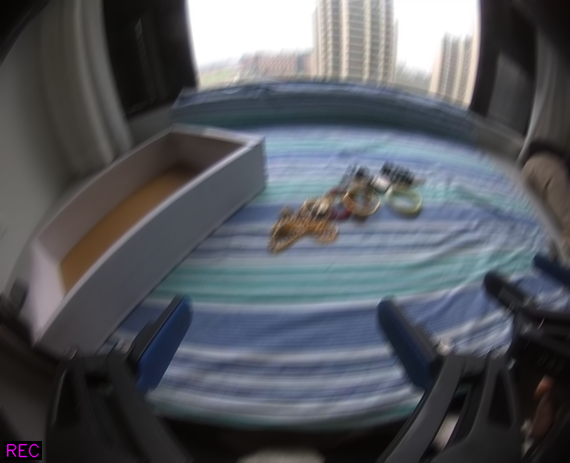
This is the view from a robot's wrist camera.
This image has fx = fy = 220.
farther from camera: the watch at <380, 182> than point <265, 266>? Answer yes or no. yes
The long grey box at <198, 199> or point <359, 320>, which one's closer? point <359, 320>
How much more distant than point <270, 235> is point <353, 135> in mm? 252
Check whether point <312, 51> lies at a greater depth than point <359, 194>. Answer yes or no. yes
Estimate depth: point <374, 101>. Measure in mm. 609
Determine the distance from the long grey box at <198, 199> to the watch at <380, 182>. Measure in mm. 345
